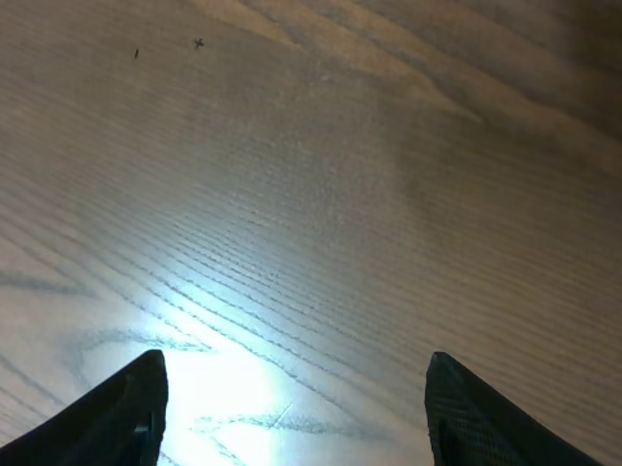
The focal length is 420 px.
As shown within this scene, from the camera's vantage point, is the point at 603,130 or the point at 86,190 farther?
the point at 86,190

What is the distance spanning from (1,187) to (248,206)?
15.9 cm

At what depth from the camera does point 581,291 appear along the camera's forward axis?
225mm

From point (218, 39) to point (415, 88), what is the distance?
0.11 m

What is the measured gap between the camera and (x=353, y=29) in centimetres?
22.8

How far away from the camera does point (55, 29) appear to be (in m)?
0.24

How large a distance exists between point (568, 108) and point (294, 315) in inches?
7.18

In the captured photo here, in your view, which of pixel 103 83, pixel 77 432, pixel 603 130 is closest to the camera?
pixel 77 432

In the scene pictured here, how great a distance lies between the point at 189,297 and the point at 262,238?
0.06 m

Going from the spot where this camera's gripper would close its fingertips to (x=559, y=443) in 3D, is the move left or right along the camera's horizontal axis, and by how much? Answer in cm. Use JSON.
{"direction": "right", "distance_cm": 4.0}

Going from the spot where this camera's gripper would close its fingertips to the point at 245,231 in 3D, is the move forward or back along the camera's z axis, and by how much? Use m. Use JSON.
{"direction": "forward", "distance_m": 0.147}

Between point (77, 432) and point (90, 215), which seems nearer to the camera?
point (77, 432)

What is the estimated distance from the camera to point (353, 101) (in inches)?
9.07

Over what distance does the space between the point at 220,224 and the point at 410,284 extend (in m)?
0.11

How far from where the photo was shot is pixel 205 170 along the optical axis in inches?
9.51

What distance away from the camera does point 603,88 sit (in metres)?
0.22

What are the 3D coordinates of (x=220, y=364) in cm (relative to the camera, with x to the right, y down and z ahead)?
(-5.4, 7.8, 24.8)

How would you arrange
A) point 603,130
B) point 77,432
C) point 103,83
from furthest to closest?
point 103,83
point 603,130
point 77,432

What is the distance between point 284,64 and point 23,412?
272 mm

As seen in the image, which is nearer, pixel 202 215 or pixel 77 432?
pixel 77 432

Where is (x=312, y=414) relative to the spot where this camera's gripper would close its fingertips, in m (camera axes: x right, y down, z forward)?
(0.004, 0.071, 0.150)

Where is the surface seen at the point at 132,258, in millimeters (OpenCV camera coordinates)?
(-107, 15, 250)

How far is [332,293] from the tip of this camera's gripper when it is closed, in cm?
14.5

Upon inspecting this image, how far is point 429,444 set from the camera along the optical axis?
9.39 inches

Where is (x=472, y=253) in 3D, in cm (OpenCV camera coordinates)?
(8.7, 1.1, 23.0)

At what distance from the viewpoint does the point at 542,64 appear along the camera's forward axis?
8.65 inches

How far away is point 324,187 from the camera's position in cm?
23.5
